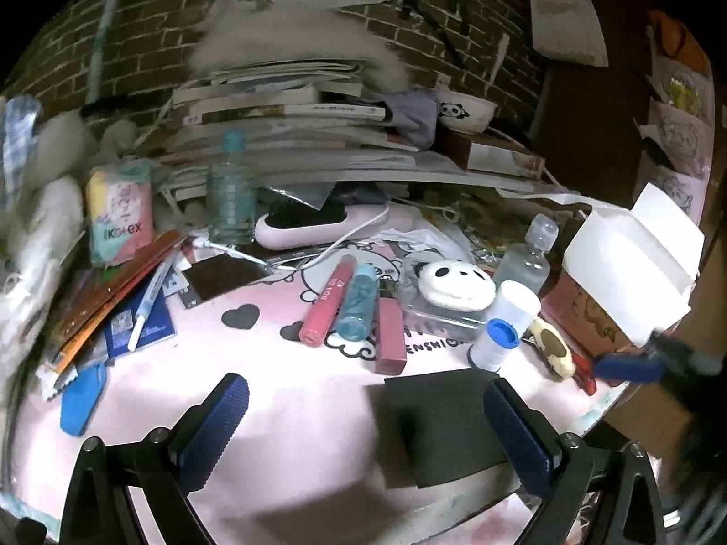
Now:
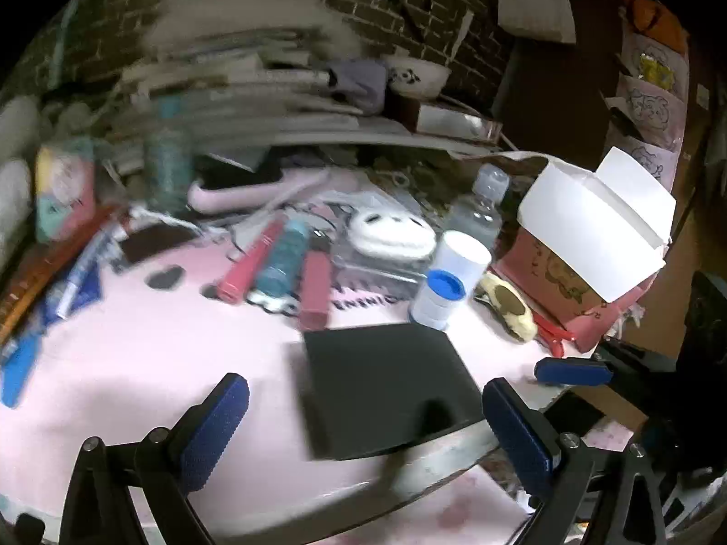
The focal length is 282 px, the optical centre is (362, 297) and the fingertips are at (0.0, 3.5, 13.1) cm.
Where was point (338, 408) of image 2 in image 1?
[421, 445]
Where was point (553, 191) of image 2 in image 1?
[594, 239]
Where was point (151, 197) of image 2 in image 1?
[213, 227]
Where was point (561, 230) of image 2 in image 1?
[599, 277]
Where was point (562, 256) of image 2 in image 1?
[599, 300]
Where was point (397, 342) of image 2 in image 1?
[463, 387]
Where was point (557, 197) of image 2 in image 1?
[597, 245]
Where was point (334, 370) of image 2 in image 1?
[415, 412]
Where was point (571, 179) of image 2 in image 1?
[610, 224]
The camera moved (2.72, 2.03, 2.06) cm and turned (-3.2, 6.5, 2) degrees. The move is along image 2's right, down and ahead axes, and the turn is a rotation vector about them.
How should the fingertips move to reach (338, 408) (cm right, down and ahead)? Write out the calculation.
Same point in image 1: (421, 445)
Lens distortion: too large to triangulate
Depth ≈ 11.3 cm
Right of the camera ≈ -1.0 cm
Down from the camera ≈ 4.7 cm
Offset = (right, down, depth) − fingertips = (-1.0, 4.7, 11.3) − (0.0, 3.5, 13.1) = (-1.0, 1.2, -1.8) cm
Between the fingers? yes
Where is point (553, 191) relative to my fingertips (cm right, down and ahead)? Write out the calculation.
Same point in image 1: (594, 239)
Lens distortion: too large to triangulate
Depth ≈ 19.5 cm
Right of the camera ≈ 17.0 cm
Down from the camera ≈ -9.5 cm
Offset = (right, down, depth) − fingertips = (17.0, -9.5, 19.5) − (0.0, 3.5, 13.1) = (17.0, -13.0, 6.4) cm
Between the fingers? no
